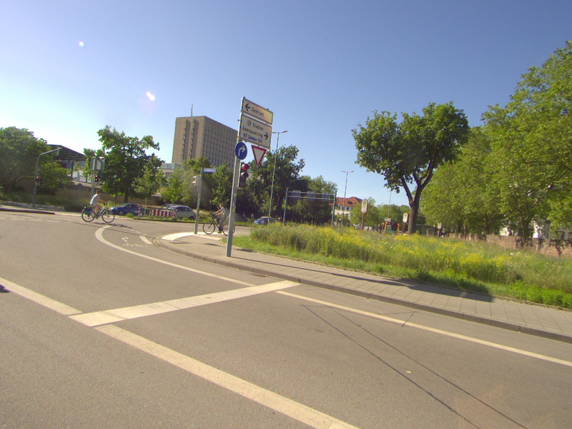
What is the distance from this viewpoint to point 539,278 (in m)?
11.2

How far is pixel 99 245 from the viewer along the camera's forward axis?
11.8 metres

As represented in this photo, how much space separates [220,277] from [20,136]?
4231cm

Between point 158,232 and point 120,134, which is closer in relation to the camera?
point 158,232

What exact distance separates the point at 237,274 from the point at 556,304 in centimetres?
842

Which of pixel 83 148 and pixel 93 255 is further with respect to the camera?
pixel 83 148

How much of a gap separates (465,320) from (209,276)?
5.89 metres

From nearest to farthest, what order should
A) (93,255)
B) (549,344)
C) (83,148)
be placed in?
(549,344) → (93,255) → (83,148)

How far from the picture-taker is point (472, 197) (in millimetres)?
43229

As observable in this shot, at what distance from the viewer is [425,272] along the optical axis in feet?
36.7

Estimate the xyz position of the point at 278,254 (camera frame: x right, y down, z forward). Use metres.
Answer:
(-0.31, 1.48, 13.53)

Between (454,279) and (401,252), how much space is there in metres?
2.84

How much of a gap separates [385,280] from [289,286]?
3.56m

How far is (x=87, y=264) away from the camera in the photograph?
8.11 metres

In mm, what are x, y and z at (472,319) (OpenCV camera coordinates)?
(3970, 2175, 7703)

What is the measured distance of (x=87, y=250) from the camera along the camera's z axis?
10364 mm

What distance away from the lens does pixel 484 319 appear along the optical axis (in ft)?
24.9

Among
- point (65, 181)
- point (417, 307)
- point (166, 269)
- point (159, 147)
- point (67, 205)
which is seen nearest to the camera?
point (417, 307)

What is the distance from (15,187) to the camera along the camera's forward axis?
4800 centimetres

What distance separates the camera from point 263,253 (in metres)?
13.8

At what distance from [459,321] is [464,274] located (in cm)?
446

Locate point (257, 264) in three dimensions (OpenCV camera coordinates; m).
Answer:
(-0.92, 1.54, 11.18)

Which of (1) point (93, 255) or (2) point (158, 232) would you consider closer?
(1) point (93, 255)
